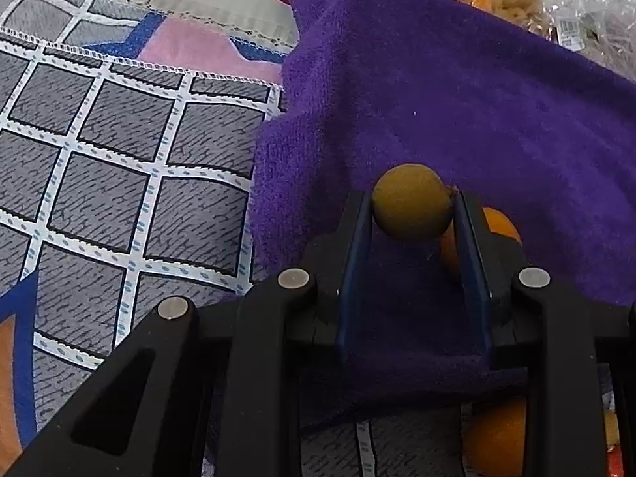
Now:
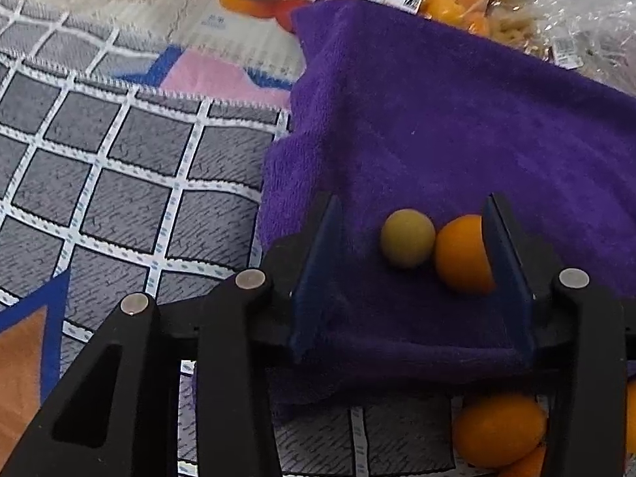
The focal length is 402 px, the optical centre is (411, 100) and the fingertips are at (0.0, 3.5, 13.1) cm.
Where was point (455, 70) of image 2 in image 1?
[460, 46]
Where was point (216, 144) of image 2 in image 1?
[200, 124]
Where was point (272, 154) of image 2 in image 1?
[265, 137]
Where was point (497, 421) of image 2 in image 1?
[515, 432]
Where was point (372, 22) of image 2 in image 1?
out of view
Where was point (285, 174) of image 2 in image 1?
[281, 161]
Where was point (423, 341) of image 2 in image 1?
[432, 346]
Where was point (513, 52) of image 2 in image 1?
[519, 31]
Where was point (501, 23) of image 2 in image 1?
out of view
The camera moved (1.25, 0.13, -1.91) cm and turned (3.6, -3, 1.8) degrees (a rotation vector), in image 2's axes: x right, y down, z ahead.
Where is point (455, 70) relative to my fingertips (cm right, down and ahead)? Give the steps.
Same point in image 1: (460, 46)
Lens distortion: small
Corrected for the turn = (460, 46) rotated by (-3.6, 3, -1.8) degrees = (480, 69)
Parallax in x = 480 - 455 = 25 px
Pixels from centre = 480 - 411 = 69 px
Depth = (focal length * move right - pixels from centre * move ahead) / parallax = (402 * 1.25 - 69 * (-1.91)) / 25 = (502.5 - (-131.79)) / 25 = 634.29 / 25 = 25.4 cm
Right of the camera = (x - centre x) * depth / focal length = (455 - 411) * 25.4 / 402 = 2.8 cm
Down from the camera = (y - centre y) * depth / focal length = (70 - 100) * 25.4 / 402 = -1.9 cm
From the fingertips = (right, down, depth) - fingertips = (2.8, -1.9, 25.4) - (0.0, 3.5, 13.1) = (2.8, -5.4, 12.3) cm
If I closed now, would that point be between the fingertips? no
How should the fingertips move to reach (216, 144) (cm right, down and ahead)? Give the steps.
Same point in image 1: (200, 124)
Lens distortion: too large to triangulate
Depth by eye ~ 17.0 cm
Right of the camera ~ -9.0 cm
Down from the camera ~ 2.0 cm
From the fingertips = (right, down, depth) - fingertips = (-9.0, 2.0, 17.0) - (0.0, 3.5, 13.1) = (-9.0, -1.5, 3.9) cm
If I closed now, would that point be between the fingertips? no
